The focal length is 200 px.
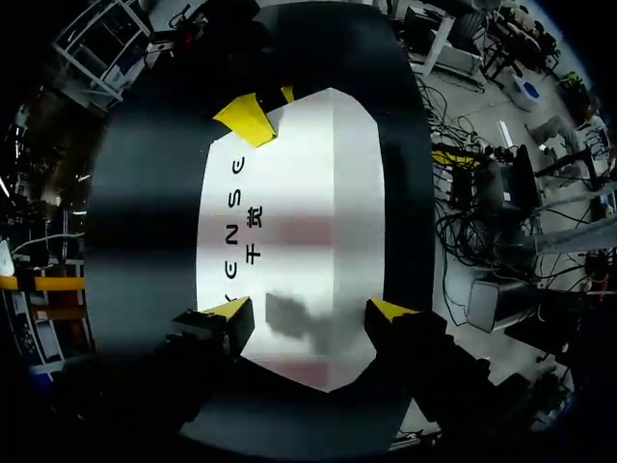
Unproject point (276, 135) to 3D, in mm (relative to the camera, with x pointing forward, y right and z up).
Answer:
(130, -23, 63)

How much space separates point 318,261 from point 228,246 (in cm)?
7.6

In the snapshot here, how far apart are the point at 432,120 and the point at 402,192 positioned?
1.15 metres

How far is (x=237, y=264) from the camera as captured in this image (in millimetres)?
133

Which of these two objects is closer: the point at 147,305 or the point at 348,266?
the point at 348,266

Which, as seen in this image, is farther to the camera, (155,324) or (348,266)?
(155,324)

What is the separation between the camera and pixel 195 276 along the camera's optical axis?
20.5cm

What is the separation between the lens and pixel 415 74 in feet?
3.39

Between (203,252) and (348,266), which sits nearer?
(348,266)

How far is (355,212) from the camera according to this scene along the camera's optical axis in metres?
0.11

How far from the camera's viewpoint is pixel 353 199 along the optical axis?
11.2 centimetres

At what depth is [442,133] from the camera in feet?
3.10

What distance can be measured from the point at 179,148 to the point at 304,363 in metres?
0.29

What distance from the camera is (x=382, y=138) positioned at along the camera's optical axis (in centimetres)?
20.1

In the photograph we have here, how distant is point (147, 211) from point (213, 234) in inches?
6.72

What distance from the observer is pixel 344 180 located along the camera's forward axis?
0.356ft

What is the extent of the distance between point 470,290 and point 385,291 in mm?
945

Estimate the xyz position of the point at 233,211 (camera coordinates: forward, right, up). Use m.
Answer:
(0.142, -0.056, 0.011)

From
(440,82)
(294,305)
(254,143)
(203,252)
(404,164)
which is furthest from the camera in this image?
(440,82)

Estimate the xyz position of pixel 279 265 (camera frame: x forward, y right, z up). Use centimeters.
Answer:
(11.1, -1.7, -2.2)

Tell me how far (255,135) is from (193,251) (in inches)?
6.30

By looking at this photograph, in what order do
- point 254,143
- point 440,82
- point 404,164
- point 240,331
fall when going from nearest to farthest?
point 240,331 < point 254,143 < point 404,164 < point 440,82

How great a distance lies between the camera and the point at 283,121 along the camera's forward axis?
0.13 m
